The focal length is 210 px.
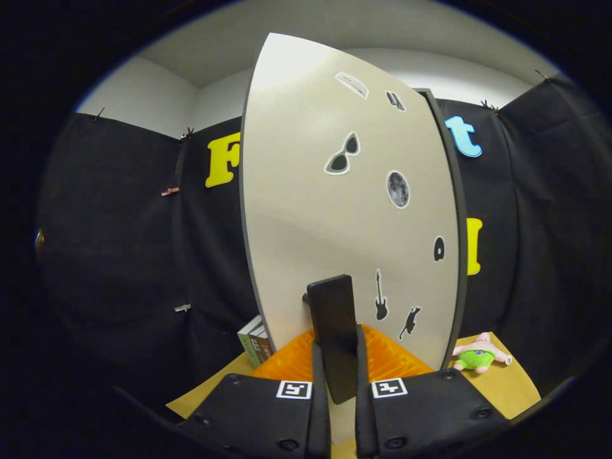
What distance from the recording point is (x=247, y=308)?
0.929 meters

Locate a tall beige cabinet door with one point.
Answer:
(322,211)

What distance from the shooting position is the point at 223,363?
872mm

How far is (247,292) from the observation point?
0.925 meters

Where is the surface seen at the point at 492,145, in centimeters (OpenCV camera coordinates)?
(90.7, -52.3, 65.3)

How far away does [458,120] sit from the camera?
27.08 inches

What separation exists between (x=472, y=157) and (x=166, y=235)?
5.124ft

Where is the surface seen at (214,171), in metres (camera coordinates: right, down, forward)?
(-0.465, -0.326, 0.938)

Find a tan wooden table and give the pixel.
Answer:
(510, 389)

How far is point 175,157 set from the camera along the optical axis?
95.1 centimetres

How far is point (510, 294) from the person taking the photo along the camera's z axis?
0.672m

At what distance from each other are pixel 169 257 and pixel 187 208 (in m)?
0.298

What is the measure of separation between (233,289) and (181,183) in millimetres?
686

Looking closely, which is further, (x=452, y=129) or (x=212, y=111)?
(x=212, y=111)

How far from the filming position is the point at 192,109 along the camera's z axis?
3.377ft

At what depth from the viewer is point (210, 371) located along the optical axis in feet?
2.763

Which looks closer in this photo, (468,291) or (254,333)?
(254,333)

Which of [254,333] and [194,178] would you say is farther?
[194,178]

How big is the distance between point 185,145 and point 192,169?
0.214m
